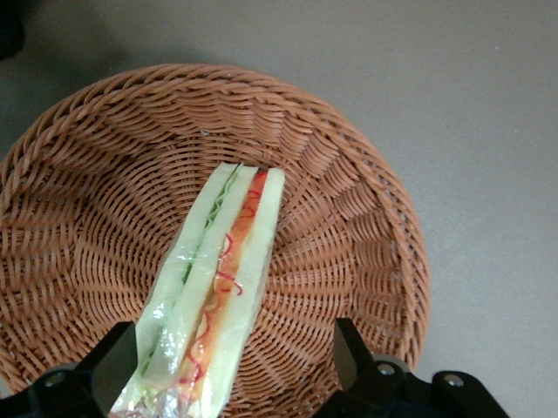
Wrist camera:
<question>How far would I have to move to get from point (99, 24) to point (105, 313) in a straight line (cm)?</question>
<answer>21.3 centimeters</answer>
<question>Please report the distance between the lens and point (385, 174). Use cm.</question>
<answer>19.6 centimeters</answer>
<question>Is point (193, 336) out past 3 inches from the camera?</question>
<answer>Yes</answer>
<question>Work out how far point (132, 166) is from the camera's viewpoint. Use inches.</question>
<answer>9.4 inches</answer>
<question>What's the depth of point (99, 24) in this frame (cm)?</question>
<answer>23.7 centimeters</answer>
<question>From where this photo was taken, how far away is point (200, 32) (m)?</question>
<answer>0.236 meters</answer>
